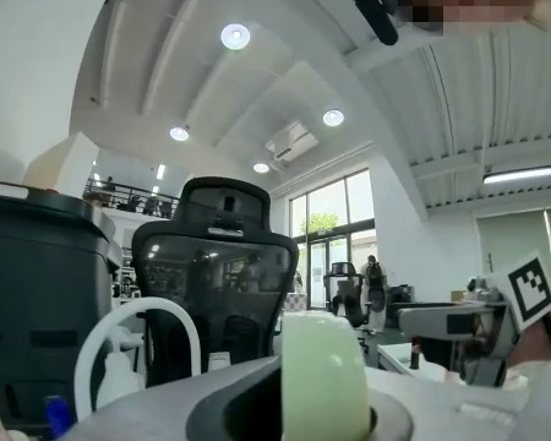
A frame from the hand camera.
Q: Determine whether the surface at (x=361, y=158) is positioned farther from the camera than the surface at (x=412, y=369).
A: yes
Q: Camera distance of the surface at (x=198, y=319) in m? A rough figure will do. Tell me briefly.
A: Roughly 0.5 m from the viewpoint.
Q: Can you tell how far the surface at (x=386, y=146) is from the camera in m? A rough figure will do. Tell me briefly.
A: The depth is 1.8 m.
Q: I'm checking: the surface at (x=203, y=299) further than 0.2 m from the camera?
A: yes
Q: Depth reading at the surface at (x=386, y=185) in m? A rough figure will do. Tell me briefly.
A: It's 4.3 m away.
